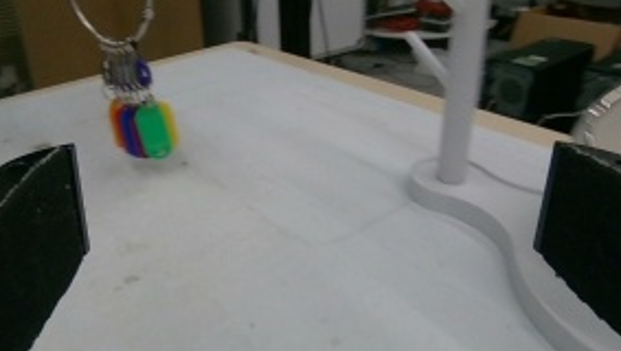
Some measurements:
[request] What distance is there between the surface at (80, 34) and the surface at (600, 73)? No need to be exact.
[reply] 186 centimetres
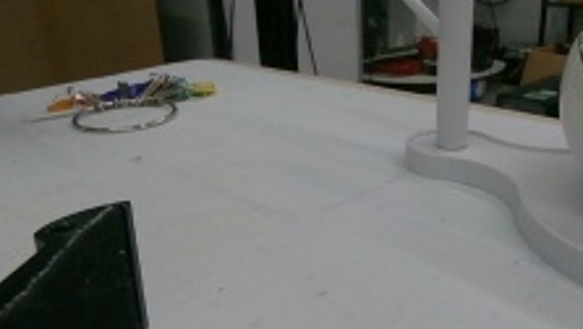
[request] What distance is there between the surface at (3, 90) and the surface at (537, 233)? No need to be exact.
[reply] 200 centimetres
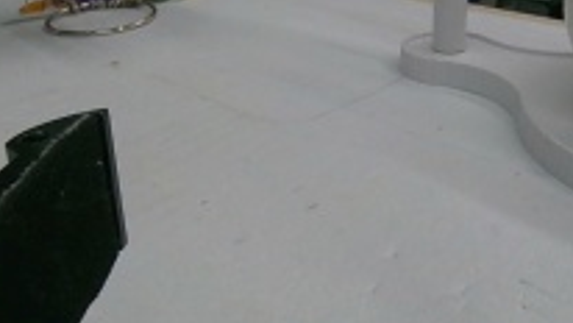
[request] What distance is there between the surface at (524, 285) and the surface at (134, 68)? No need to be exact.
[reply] 29 centimetres
